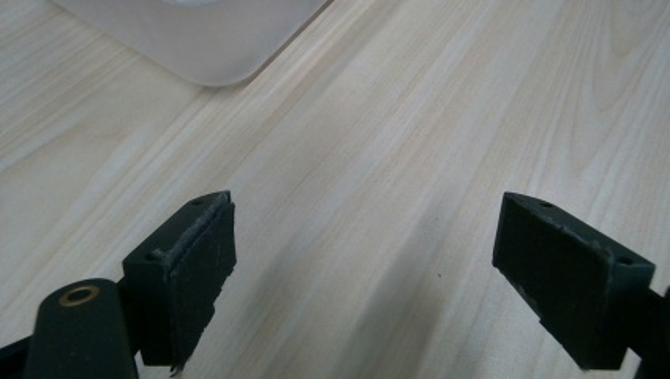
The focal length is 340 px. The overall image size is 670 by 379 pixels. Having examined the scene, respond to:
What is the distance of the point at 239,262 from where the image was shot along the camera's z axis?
0.125m

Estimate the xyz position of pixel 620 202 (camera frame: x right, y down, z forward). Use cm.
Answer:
(11.9, 0.5, 14.2)

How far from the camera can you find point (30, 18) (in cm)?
16.8

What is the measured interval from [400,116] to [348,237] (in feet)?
0.204

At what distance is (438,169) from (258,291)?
8.7cm

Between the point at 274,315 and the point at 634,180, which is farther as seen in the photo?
the point at 634,180

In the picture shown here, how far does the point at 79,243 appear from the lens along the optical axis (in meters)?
0.125

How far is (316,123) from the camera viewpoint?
0.151 meters

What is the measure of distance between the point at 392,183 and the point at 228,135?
0.073 metres

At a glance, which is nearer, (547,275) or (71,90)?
(547,275)

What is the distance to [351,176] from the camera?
0.142 m

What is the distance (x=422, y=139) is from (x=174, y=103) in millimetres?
111

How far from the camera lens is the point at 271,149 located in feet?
0.476

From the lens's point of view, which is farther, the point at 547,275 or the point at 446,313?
the point at 446,313

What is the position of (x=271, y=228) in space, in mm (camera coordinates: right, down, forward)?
(-24, 15, 131)

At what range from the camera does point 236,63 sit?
0.473 ft

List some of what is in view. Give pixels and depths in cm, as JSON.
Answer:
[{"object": "counter", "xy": [411, 119], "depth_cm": 15.5}]

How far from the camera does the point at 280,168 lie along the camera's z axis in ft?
0.464
